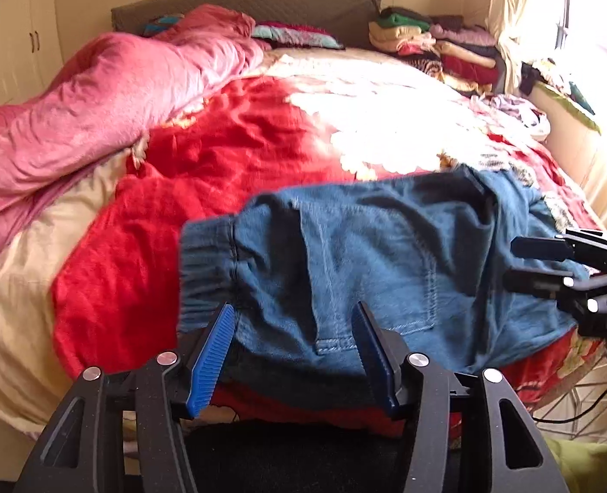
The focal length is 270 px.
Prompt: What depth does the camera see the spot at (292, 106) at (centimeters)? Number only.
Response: 36.3

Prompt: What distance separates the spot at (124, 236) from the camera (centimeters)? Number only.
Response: 21.0

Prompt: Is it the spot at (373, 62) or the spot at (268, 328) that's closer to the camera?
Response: spot at (268, 328)

